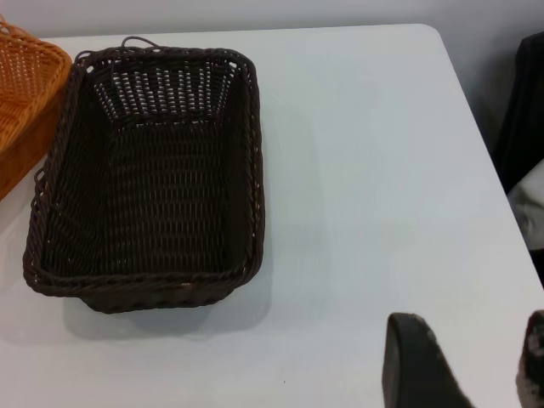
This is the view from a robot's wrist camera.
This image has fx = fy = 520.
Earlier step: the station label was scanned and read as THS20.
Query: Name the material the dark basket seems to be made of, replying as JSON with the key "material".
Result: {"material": "woven wicker or wicker-like plastic"}
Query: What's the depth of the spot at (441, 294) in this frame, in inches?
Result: about 19.9 in
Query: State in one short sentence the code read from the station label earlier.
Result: The station label read THS20.
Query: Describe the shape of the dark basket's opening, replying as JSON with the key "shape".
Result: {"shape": "rectangle with rounded corners"}
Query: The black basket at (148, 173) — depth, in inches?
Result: about 22.8 in
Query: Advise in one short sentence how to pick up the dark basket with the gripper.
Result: Grip one side of its rim firmly and lift slowly so it doesn't tip.
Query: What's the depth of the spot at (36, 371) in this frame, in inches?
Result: about 18.4 in
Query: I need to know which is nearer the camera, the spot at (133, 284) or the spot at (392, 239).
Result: the spot at (133, 284)
